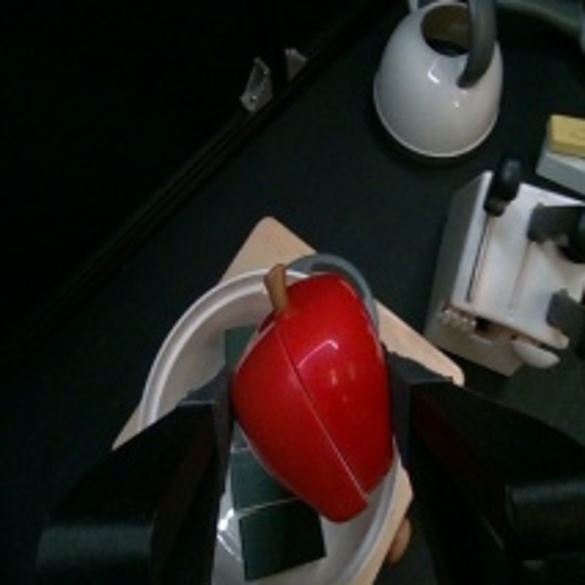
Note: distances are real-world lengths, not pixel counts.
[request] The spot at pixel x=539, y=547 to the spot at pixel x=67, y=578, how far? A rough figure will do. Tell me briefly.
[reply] Around 8 centimeters, point to point.
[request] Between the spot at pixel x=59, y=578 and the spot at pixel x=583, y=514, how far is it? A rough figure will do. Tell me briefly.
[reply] Around 9 centimeters, point to point.
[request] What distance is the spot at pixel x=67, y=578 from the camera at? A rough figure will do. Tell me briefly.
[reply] I'd say 7 centimeters.
